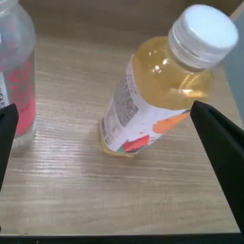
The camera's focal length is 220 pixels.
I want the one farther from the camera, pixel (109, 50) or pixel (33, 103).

pixel (109, 50)

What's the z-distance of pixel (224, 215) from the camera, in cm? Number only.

28.8

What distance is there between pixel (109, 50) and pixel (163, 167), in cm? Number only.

19.4

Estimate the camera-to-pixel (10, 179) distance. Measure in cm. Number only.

21.7

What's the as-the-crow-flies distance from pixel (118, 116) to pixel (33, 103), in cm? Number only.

7.8

